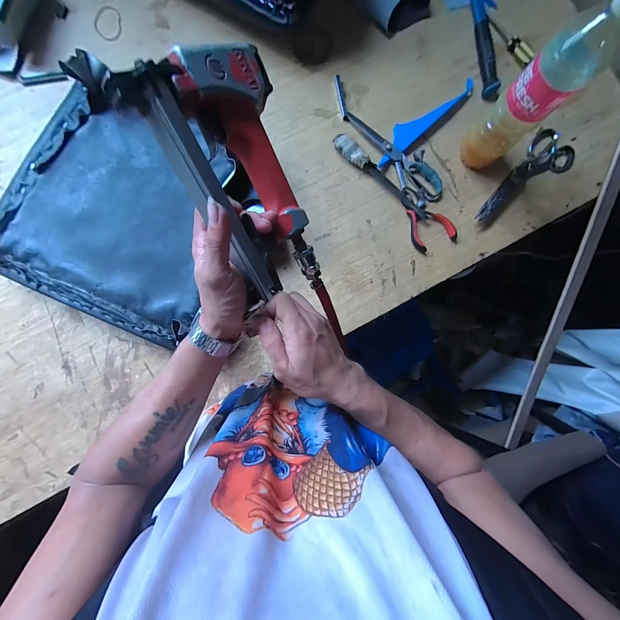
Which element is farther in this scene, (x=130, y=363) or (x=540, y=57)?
(x=130, y=363)

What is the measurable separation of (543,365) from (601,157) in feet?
1.535

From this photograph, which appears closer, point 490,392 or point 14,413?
point 14,413

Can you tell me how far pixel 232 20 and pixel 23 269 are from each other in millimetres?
619

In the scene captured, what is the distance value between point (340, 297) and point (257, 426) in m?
0.314

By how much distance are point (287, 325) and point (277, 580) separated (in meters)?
0.168

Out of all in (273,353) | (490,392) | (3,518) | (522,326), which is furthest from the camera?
(490,392)

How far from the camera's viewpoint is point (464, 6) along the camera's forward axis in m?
0.549

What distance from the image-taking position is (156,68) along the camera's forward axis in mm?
195

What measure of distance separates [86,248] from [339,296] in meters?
0.449

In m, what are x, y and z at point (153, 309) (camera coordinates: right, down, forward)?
(-0.264, -0.001, 0.459)

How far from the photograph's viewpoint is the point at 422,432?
30.2cm

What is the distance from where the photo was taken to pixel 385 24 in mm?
535

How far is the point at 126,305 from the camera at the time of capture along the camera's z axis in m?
0.460

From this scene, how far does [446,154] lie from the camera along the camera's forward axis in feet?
1.782

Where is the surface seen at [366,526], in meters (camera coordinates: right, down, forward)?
(0.039, 0.147, 0.185)

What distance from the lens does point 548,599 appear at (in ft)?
0.509

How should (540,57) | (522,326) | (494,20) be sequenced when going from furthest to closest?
(522,326), (494,20), (540,57)

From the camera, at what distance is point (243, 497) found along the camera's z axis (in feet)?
0.669

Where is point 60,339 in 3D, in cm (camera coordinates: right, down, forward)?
(-47.3, 5.6, 51.7)

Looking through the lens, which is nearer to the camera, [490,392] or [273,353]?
[273,353]

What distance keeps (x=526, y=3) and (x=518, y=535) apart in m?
0.911

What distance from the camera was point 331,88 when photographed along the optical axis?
21.48 inches
